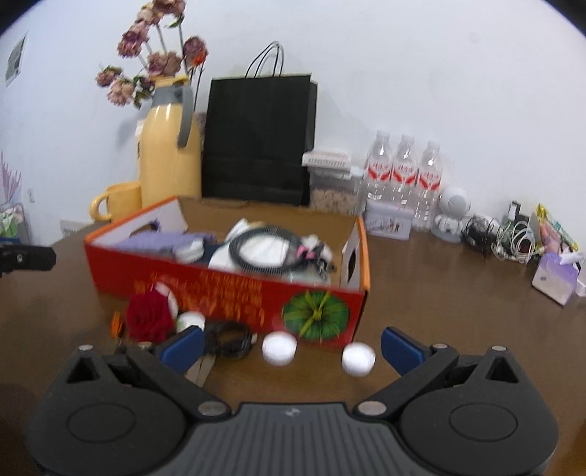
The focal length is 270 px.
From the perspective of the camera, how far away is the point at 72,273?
32.5 cm

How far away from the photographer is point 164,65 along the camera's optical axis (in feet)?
1.433

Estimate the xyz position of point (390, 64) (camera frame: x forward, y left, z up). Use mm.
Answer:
(509, -242, 495)

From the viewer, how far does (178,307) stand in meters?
0.267

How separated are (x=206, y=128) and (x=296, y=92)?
0.781ft

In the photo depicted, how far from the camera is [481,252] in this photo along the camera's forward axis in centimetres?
55.1

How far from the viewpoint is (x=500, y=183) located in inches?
21.95

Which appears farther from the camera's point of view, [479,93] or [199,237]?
[479,93]

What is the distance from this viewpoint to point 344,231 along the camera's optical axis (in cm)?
43.3

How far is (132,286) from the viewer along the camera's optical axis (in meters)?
0.271

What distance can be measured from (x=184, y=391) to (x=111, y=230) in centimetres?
34.4

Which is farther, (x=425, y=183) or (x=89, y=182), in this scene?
(x=89, y=182)

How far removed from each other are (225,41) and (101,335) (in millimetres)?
775

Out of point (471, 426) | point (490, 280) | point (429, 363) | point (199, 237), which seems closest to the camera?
point (471, 426)

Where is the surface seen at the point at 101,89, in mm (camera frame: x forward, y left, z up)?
(682, 736, 668)

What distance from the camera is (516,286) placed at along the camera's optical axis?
1.320ft

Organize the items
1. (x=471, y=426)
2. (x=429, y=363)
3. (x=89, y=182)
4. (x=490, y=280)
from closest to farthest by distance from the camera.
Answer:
(x=471, y=426) → (x=429, y=363) → (x=490, y=280) → (x=89, y=182)

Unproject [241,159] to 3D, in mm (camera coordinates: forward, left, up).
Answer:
(596, 121, 244)

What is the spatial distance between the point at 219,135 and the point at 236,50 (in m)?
0.282

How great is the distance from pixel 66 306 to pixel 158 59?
0.529 meters

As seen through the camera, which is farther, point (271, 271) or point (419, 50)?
point (419, 50)

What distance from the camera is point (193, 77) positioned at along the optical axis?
1.982ft

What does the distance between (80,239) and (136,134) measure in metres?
0.294
